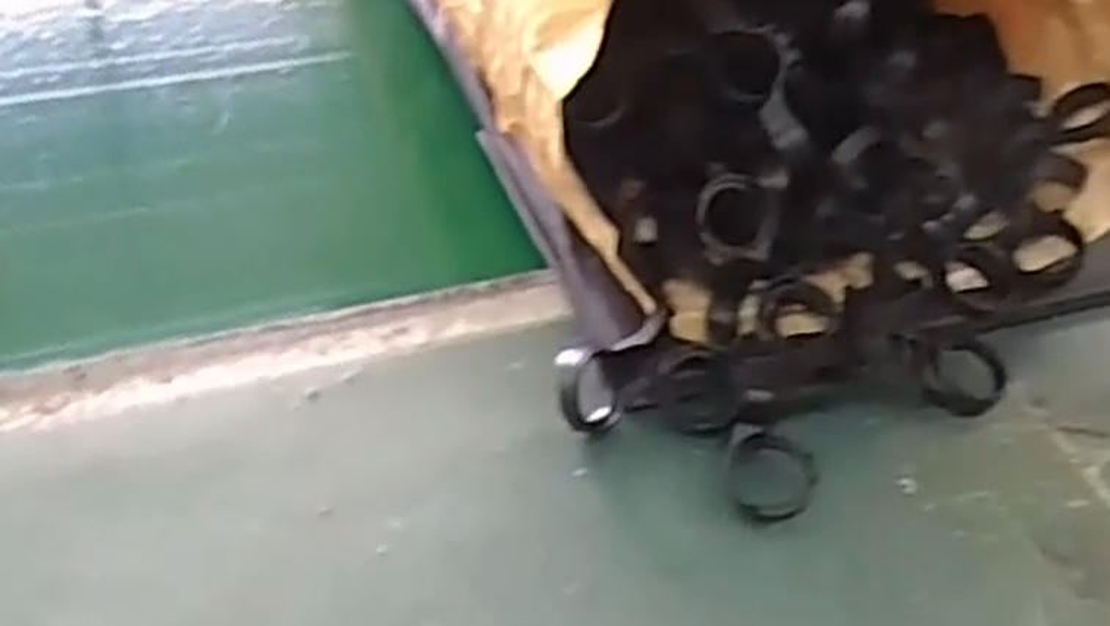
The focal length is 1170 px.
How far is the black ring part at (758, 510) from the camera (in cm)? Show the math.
Edge pixels: (765, 429), (765, 522)
Real size ≈ 4.3 cm
Apparent size = 522 − 429 = 93 px
Distance from the camera = focal length × real size / apparent size = 1170 × 4.3 / 93 = 54.1 cm
